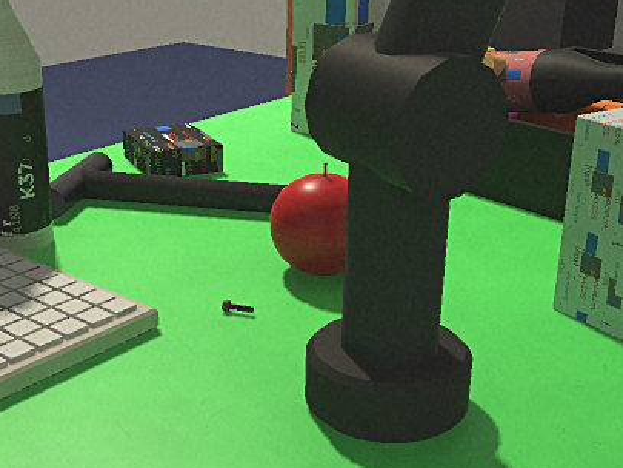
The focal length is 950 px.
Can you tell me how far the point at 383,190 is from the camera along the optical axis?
455 mm

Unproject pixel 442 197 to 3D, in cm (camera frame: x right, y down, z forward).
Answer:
(6.2, -1.7, 44.7)

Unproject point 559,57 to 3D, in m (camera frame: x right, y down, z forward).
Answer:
(0.230, -0.163, 0.878)

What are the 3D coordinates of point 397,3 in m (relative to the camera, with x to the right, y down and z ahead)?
(0.041, -0.109, 0.447)

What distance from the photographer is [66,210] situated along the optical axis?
78.6 cm

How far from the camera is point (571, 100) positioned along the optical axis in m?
0.876

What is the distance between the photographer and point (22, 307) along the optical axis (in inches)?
23.04

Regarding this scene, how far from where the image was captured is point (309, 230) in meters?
0.646

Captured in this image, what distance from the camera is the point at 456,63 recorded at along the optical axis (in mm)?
425

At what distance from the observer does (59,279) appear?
62.6 cm

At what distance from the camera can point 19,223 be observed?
701 millimetres

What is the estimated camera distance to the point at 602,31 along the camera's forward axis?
2.781m
